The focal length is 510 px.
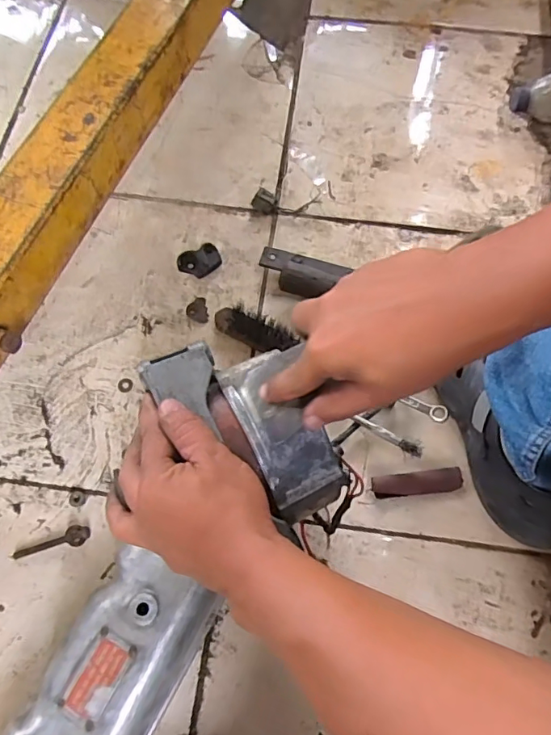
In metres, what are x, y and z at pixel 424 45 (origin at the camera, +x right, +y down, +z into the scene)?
(0.244, -0.527, 0.830)

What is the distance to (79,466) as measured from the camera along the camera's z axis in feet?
1.86

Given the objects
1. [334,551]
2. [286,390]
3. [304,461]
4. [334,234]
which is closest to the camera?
[286,390]

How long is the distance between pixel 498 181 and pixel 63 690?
0.80 metres

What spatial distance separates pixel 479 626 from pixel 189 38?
0.75m

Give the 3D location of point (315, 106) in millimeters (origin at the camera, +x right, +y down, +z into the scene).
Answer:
(62, -402, 781)

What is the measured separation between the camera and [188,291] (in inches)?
25.84

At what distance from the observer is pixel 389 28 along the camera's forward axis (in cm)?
84.8

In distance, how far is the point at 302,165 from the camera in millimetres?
739

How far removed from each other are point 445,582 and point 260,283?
0.41 metres

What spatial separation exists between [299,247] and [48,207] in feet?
1.05

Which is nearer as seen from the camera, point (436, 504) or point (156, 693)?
point (156, 693)

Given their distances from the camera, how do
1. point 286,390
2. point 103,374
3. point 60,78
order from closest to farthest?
point 286,390
point 103,374
point 60,78

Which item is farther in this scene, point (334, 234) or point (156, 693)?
point (334, 234)

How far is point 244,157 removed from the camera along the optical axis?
2.418ft

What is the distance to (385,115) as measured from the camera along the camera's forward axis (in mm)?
778

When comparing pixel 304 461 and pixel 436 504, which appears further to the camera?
pixel 436 504

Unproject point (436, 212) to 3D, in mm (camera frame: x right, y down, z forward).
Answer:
(225, -216, 710)

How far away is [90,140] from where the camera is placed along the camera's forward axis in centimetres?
52.1

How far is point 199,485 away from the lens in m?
0.31

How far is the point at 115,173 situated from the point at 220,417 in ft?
1.18

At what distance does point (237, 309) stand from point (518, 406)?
0.32 metres

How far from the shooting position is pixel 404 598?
0.53 meters
